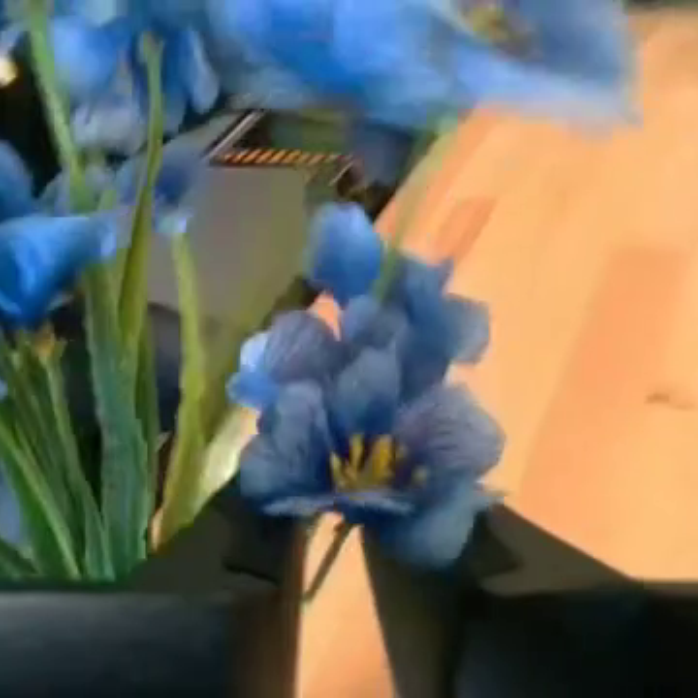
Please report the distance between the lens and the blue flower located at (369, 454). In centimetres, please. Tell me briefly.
The camera is 7.6 centimeters from the blue flower located at (369, 454).

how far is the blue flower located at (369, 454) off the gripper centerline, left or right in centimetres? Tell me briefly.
Roughly 0.2 centimeters right for the blue flower located at (369, 454).

